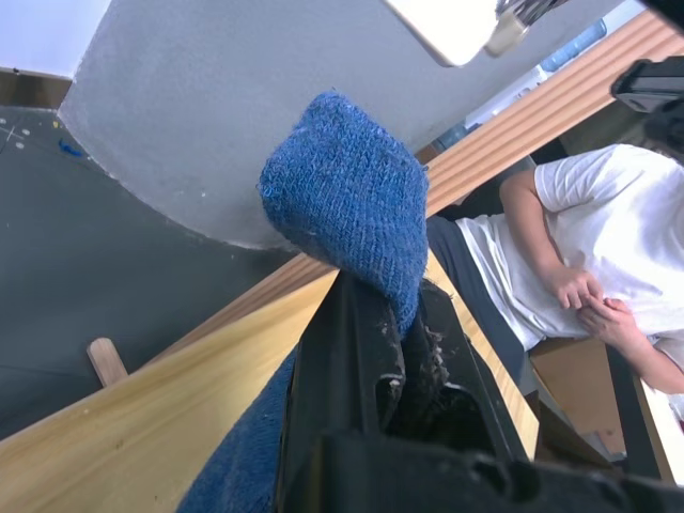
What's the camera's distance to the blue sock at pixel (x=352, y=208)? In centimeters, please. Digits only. 7.5
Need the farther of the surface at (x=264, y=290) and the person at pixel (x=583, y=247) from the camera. person at pixel (x=583, y=247)
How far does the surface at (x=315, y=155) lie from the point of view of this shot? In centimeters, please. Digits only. 7.8
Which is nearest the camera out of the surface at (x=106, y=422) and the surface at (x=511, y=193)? surface at (x=106, y=422)
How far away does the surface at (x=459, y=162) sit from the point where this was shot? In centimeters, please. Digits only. 41.5
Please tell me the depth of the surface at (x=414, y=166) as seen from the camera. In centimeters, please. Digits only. 8.5
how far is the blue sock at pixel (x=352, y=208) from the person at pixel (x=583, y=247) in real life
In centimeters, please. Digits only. 89.3
